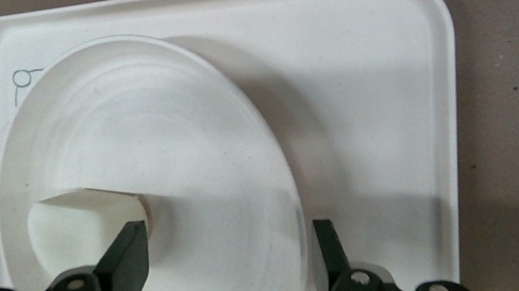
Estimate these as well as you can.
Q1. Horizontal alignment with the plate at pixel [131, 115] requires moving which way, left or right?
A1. My answer: left.

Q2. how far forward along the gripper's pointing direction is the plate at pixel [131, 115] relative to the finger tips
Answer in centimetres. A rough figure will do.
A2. Roughly 8 centimetres.

